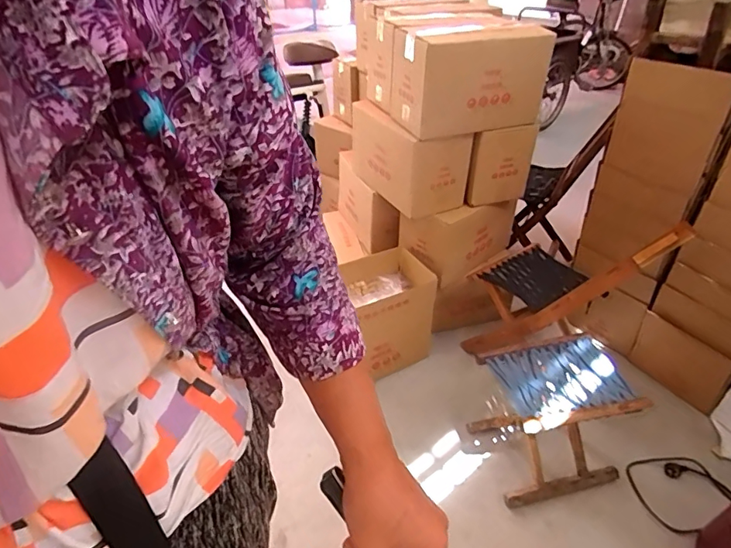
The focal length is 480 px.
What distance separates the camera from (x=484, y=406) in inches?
56.61

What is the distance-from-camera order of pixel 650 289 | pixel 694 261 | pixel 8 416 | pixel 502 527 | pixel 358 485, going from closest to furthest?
1. pixel 8 416
2. pixel 358 485
3. pixel 502 527
4. pixel 694 261
5. pixel 650 289

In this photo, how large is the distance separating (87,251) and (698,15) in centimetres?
142.1

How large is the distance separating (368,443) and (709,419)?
1.452 m

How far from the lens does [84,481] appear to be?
299 mm

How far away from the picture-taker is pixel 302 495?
4.116 feet

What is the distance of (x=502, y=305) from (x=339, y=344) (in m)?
1.171

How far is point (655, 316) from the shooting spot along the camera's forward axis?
1448 millimetres

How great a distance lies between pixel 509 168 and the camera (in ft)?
4.703

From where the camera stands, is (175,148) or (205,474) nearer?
(175,148)

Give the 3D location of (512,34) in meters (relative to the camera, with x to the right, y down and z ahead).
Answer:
(0.374, -0.612, 1.221)

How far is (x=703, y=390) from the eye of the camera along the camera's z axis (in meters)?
1.400

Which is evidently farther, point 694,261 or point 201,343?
point 694,261

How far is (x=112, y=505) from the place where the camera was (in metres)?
0.309

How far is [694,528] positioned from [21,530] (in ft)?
4.605

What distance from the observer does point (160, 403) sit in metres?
0.341

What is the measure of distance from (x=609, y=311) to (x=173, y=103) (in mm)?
1673

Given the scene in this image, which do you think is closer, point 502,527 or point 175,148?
point 175,148

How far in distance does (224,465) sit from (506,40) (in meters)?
1.213

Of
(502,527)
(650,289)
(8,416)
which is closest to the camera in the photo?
(8,416)

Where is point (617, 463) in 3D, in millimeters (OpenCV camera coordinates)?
(688, 517, 1306)

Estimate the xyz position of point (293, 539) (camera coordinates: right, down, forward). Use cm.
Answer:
(-17.3, 64.4, 115.9)

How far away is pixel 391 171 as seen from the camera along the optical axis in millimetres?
1404
